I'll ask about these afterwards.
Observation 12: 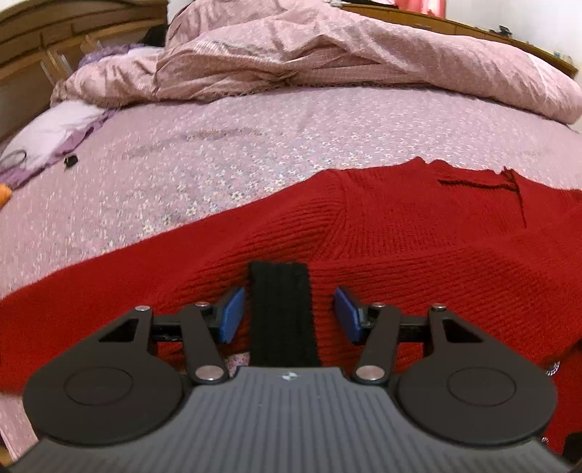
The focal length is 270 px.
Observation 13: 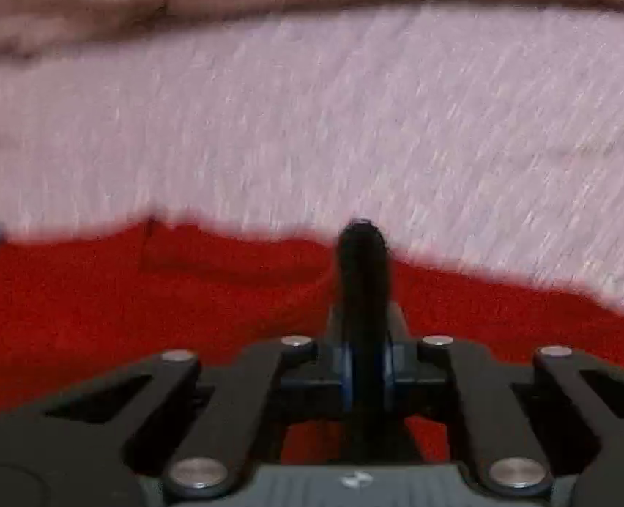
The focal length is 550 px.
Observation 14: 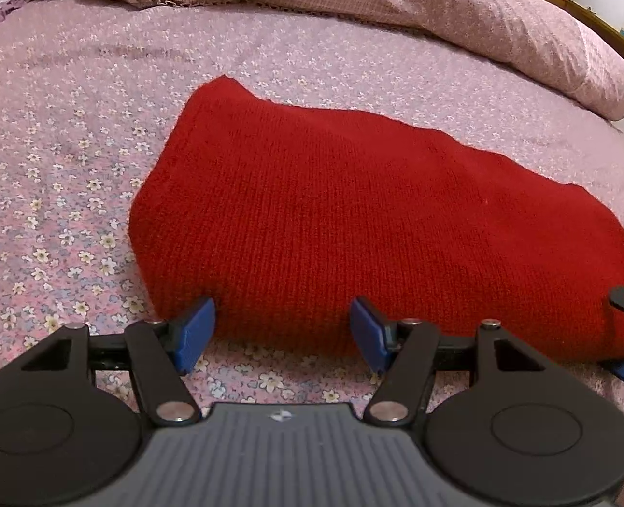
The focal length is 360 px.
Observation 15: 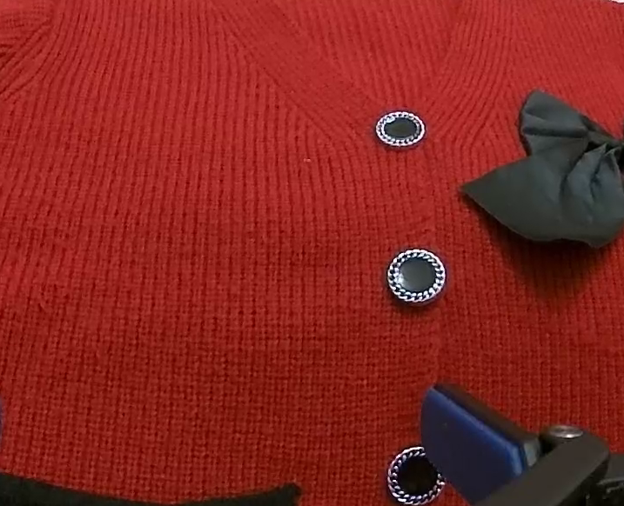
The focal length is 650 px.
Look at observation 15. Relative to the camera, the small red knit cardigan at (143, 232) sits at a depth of 9.2 inches.
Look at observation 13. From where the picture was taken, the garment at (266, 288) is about 12.0 inches away.
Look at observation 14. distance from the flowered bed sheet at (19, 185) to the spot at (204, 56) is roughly 10.5 inches
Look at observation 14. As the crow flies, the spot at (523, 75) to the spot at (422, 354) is 31.8 inches.
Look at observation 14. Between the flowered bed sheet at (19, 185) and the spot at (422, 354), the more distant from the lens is the flowered bed sheet at (19, 185).
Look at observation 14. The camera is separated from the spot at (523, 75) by 24.6 inches.
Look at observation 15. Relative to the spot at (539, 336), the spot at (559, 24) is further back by 4.5 inches.
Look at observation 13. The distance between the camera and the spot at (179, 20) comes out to 25.6 inches.
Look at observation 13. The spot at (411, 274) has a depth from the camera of 11.3 inches.
